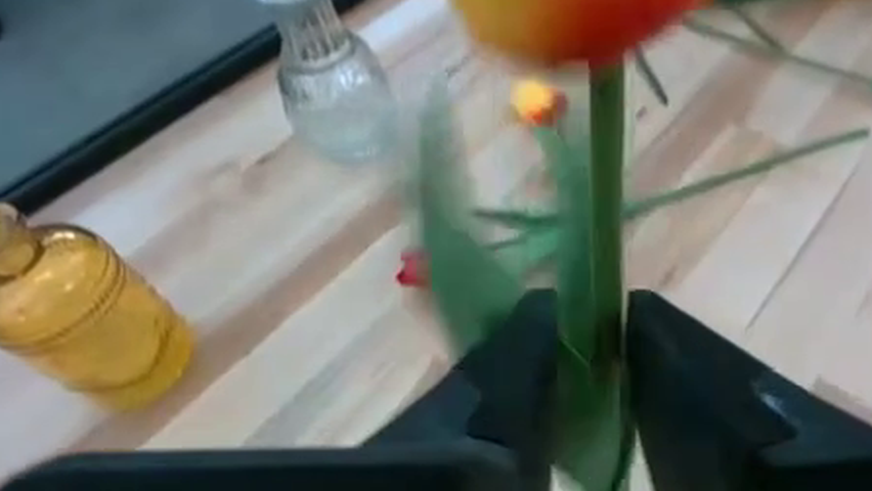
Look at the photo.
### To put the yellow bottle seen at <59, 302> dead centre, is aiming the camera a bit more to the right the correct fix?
no

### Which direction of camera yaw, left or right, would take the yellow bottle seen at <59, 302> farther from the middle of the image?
right

